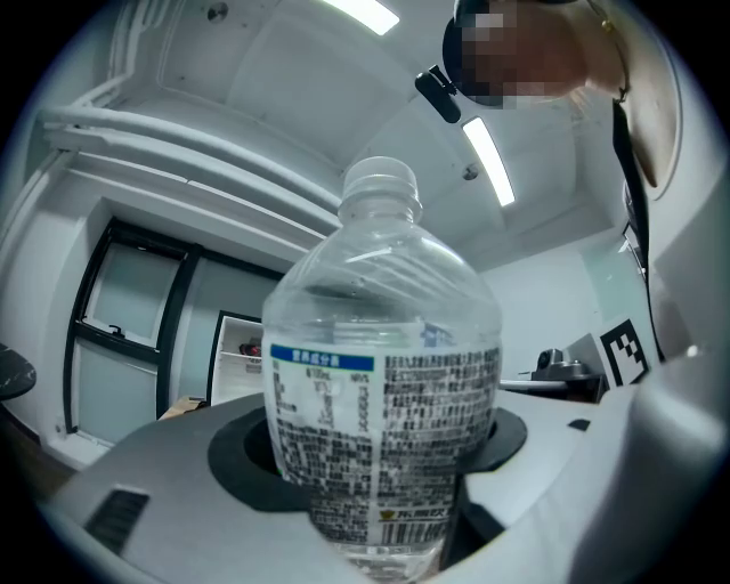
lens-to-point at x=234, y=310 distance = 1199 mm
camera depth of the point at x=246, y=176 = 837 mm
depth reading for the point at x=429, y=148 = 1630 mm
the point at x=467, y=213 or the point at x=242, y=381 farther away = the point at x=467, y=213
